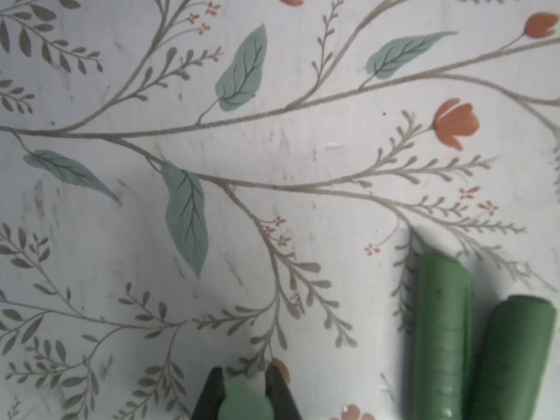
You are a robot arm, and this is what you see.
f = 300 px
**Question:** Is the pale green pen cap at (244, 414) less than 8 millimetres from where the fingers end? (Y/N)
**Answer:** N.

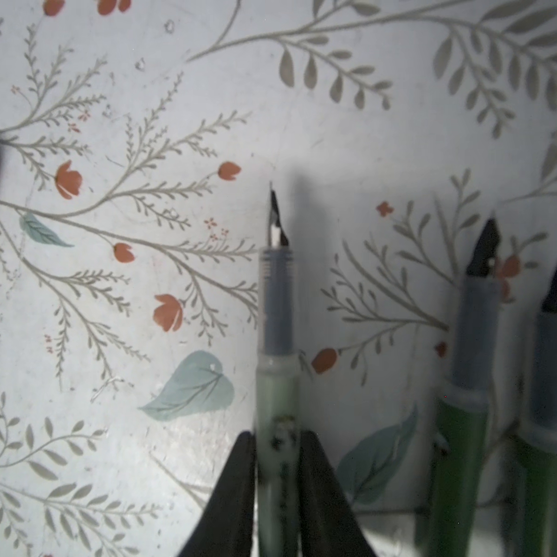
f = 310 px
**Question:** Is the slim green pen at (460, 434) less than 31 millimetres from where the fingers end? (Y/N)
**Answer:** N.

